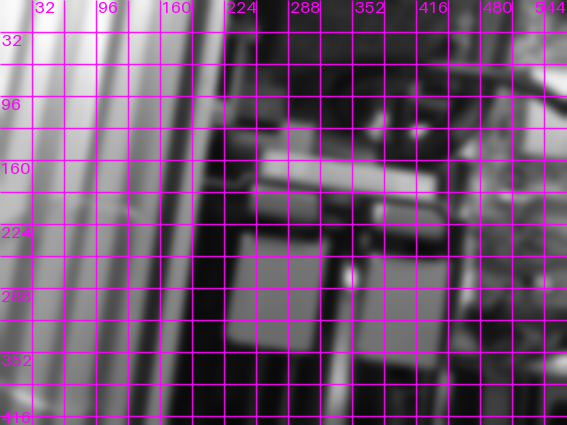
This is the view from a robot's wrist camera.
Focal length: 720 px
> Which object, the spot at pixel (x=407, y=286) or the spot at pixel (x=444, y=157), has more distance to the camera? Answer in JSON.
{"estimate": "spot at pixel (x=444, y=157)"}
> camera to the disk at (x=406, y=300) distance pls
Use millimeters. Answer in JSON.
{"estimate_mm": 175}
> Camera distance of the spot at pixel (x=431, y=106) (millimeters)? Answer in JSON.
{"estimate_mm": 312}
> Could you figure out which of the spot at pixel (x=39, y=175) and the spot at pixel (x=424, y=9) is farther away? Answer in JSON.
{"estimate": "spot at pixel (x=39, y=175)"}
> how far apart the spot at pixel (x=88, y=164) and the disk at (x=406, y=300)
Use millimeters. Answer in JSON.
{"estimate_mm": 204}
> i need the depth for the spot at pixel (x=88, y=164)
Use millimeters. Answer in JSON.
{"estimate_mm": 335}
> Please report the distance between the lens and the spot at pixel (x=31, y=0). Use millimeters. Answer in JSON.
{"estimate_mm": 340}
